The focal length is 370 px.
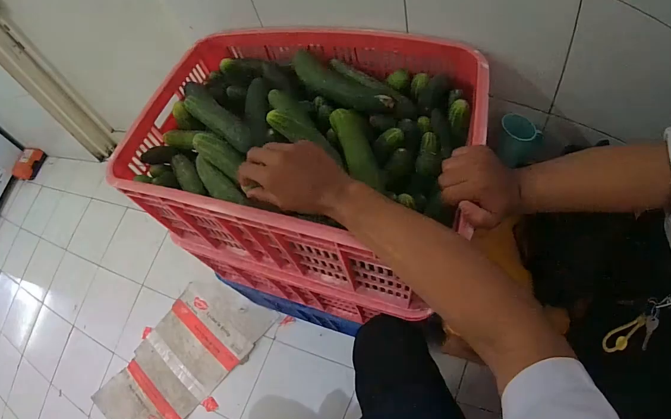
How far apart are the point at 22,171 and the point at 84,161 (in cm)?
61.8

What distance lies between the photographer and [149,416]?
0.981 meters

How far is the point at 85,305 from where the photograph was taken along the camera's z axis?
1246 mm

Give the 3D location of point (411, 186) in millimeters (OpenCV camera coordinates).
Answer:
(120, -37, 569)

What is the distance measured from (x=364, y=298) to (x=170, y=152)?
48.7 cm

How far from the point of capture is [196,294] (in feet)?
3.999

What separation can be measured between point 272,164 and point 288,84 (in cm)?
28.8

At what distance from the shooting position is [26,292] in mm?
1350

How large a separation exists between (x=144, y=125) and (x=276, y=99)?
26.1 centimetres

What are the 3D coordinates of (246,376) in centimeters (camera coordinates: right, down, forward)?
(-26.9, 52.0, 103.4)

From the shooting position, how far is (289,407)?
96.6 cm

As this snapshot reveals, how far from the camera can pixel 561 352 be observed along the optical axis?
10.46 inches

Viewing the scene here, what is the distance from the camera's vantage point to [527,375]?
22.6 centimetres

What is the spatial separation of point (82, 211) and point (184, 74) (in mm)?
1273

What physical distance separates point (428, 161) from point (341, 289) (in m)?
0.274

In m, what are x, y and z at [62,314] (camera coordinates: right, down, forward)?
(-1.204, 0.438, 1.241)

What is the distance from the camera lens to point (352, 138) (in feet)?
1.872

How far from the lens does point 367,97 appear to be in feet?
2.023
